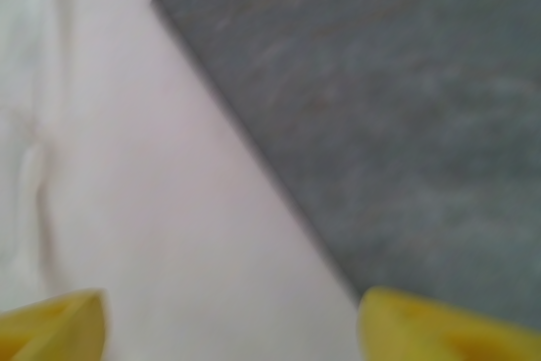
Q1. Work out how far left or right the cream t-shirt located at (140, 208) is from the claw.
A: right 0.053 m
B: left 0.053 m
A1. B

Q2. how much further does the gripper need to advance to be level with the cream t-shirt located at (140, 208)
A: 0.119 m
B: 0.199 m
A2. A

